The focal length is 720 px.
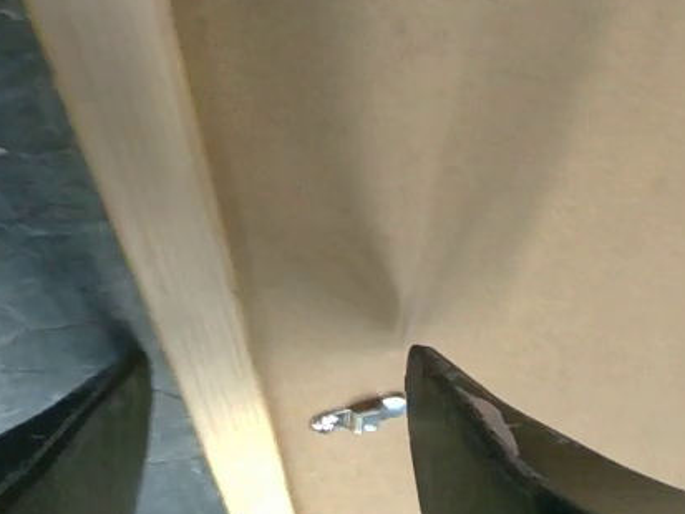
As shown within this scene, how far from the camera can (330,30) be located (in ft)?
0.36

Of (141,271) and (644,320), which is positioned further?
(644,320)

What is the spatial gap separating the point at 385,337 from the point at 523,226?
3.8 cm

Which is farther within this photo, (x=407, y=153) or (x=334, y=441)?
(x=334, y=441)

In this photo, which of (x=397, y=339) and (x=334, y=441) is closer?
(x=397, y=339)

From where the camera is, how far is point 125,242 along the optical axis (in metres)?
0.12

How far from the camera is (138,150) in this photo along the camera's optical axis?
11.1 centimetres

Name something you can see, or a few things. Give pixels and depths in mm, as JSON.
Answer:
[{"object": "small metal clip", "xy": [362, 415], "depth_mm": 180}, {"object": "board", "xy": [596, 141], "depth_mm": 145}]

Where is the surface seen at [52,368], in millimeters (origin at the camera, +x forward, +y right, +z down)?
(137, -58, 22)

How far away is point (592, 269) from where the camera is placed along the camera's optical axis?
172 mm

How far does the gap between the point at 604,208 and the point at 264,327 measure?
0.08 meters

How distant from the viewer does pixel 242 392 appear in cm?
15.9

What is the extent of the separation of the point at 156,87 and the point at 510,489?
73 mm

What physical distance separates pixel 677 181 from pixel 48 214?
13.0cm

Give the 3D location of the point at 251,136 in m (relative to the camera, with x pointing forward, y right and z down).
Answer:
(0.116, -0.015, -0.019)

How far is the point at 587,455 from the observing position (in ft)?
0.31

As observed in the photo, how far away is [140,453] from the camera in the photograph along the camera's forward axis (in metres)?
0.14

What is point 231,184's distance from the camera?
0.12m
